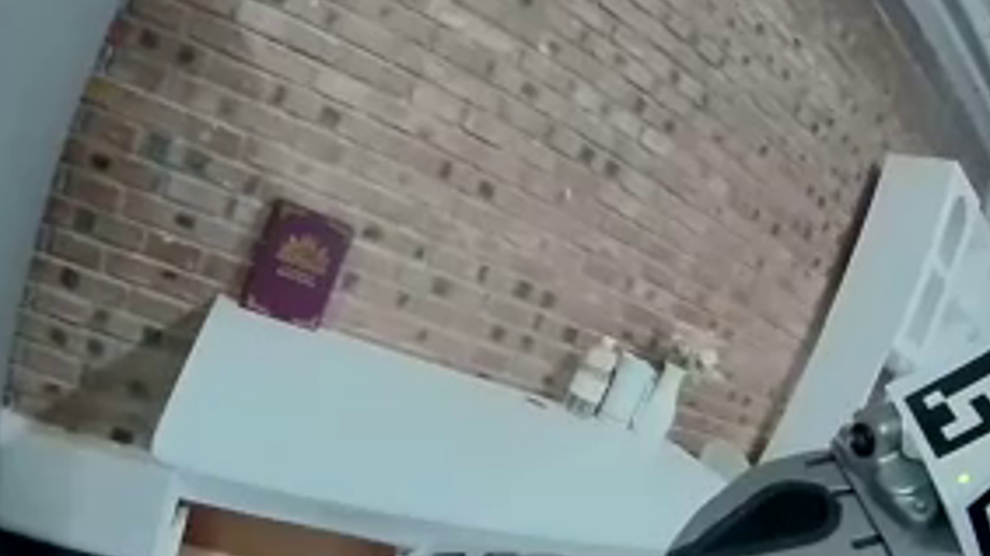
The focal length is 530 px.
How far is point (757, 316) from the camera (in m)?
1.55
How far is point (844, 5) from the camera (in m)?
1.39
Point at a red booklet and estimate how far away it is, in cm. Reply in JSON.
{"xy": [299, 246], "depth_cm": 97.0}
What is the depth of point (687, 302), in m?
1.42
